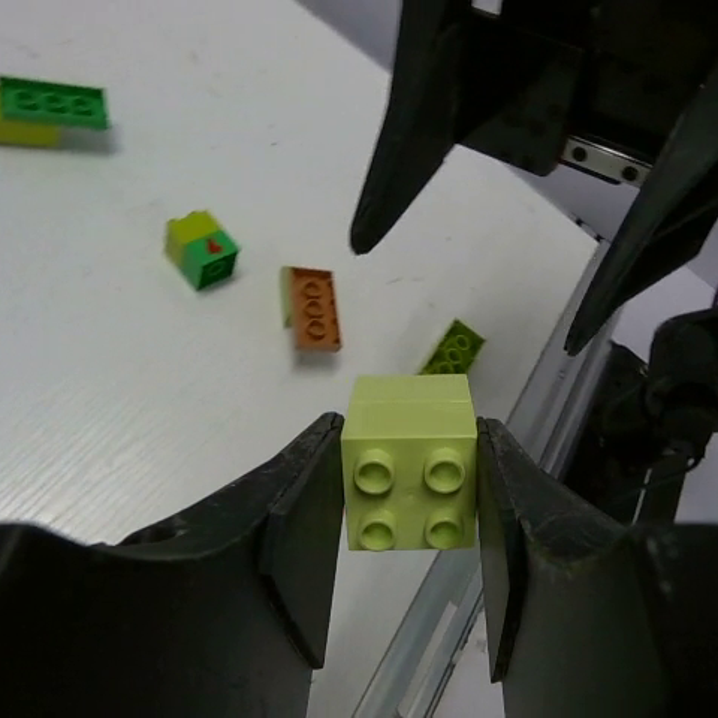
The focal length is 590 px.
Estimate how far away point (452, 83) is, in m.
0.197
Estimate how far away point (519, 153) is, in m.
0.225
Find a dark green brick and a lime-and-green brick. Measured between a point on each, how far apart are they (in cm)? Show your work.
Dark green brick: pixel (27, 100), depth ≈ 39.5 cm
Lime-and-green brick: pixel (409, 434), depth ≈ 13.4 cm
Gap across the image ≈ 33.4 cm
Depth gap = 39.5 - 13.4 = 26.1 cm
Total distance = sqrt(gap across the image^2 + depth gap^2) = sqrt(33.4^2 + 26.1^2) = 42.4 cm
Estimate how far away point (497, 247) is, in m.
0.574
